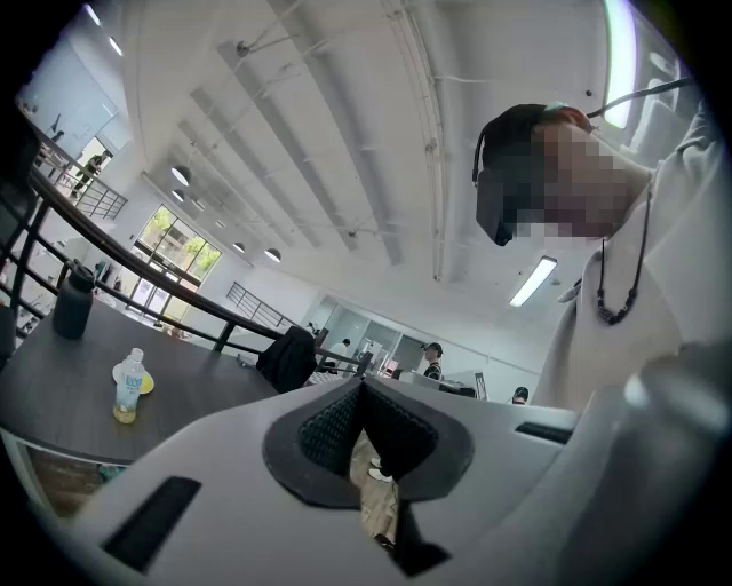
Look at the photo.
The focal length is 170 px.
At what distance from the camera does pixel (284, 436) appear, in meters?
approximately 0.053 meters
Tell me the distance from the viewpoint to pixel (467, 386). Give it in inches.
approximately 9.5 inches
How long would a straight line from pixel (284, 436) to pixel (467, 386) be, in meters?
approximately 0.296 meters
